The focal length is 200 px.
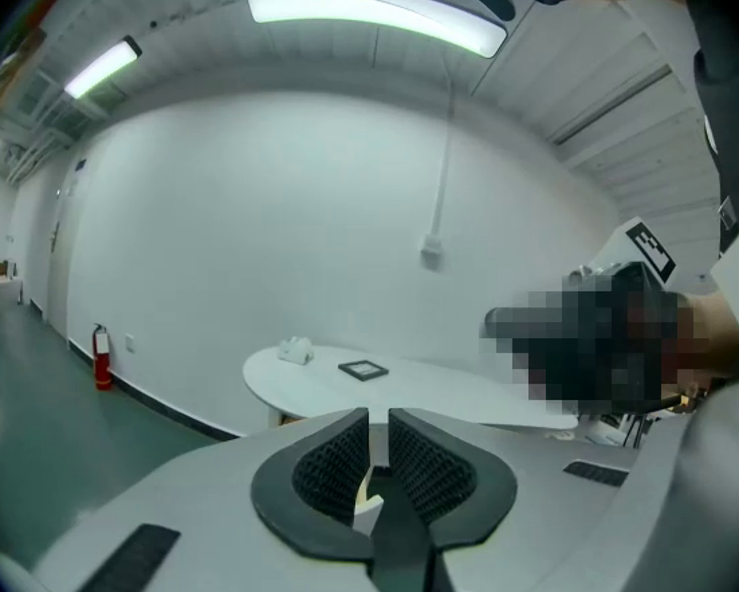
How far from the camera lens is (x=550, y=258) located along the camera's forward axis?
104.4cm

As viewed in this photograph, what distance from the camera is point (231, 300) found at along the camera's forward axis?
0.908m

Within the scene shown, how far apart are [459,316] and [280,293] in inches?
35.36

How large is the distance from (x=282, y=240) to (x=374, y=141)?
28.33 inches

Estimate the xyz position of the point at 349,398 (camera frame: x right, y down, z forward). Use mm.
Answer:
(-51, 255, 470)

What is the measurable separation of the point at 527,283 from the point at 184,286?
1949 mm

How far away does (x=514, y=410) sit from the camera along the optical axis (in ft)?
1.736

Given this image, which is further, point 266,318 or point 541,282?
point 541,282

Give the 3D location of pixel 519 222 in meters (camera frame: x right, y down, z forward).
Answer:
(0.896, -0.458, 1.024)

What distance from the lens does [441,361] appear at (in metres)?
0.985

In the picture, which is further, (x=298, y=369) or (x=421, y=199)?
(x=421, y=199)

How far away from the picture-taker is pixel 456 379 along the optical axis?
0.788 meters

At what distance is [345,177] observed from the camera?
0.948m

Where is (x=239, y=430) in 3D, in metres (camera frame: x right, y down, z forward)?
(-0.747, 0.751, 0.898)

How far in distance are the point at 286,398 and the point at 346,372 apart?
255 millimetres

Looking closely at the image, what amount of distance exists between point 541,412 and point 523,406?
6.9 cm

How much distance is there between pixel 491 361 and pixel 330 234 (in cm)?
110.3

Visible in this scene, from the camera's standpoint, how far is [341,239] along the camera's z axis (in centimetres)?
94.8

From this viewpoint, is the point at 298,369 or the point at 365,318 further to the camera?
the point at 365,318

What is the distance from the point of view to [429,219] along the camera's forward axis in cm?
98.0

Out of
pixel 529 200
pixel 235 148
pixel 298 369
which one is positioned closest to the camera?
pixel 298 369

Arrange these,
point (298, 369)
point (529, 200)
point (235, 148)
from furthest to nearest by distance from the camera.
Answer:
point (529, 200) > point (235, 148) > point (298, 369)

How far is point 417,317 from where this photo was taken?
3.203 feet
